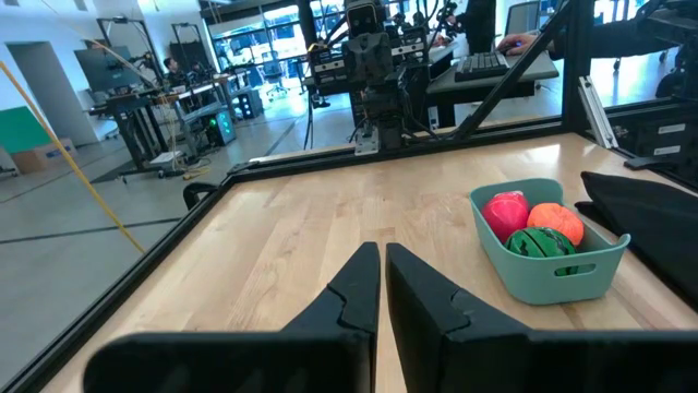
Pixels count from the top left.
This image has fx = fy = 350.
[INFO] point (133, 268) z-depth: 49.7 centimeters.
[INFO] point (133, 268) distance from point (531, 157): 66.8 centimeters.
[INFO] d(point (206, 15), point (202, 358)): 567.3 centimeters.
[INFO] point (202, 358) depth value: 3.5 centimeters.
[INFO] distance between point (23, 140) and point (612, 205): 688.3 centimeters.
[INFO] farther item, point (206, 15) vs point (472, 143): Point (206, 15).
